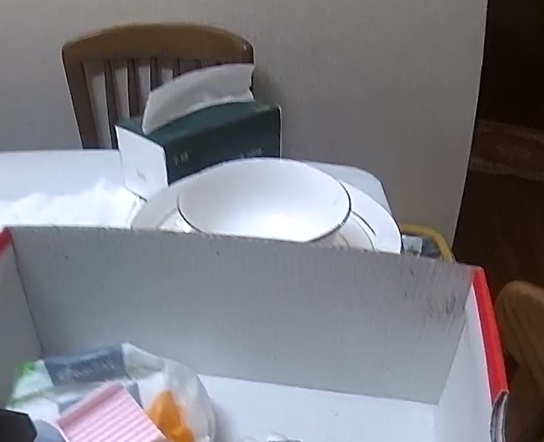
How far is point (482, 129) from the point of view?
2.678 meters

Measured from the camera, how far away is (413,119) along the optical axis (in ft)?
4.157

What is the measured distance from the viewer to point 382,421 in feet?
1.072

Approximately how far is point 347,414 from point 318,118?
102.4cm

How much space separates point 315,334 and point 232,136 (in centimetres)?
27.2

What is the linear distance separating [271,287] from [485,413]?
138 mm

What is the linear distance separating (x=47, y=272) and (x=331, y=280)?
0.172 metres

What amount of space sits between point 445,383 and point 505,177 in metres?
2.241

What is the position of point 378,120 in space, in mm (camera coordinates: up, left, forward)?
(234, -249, 1278)

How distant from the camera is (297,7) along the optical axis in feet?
3.816

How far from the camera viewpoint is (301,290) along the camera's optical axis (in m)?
0.311

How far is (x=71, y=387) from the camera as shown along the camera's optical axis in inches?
10.81

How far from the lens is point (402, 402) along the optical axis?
33.9cm

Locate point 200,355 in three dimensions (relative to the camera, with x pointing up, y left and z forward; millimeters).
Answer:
(-84, 44, 346)

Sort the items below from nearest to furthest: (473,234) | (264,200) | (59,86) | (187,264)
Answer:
(187,264) → (264,200) → (59,86) → (473,234)

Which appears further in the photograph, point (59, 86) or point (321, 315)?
point (59, 86)

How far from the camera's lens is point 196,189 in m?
0.398

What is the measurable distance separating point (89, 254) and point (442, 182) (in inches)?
45.50

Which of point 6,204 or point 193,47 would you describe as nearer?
point 6,204

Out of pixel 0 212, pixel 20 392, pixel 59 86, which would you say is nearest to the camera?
pixel 20 392

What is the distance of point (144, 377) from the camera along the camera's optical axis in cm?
27.8

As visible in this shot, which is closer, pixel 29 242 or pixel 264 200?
pixel 29 242

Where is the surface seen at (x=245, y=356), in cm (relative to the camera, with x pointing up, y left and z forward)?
(-8.3, 1.6, 34.2)
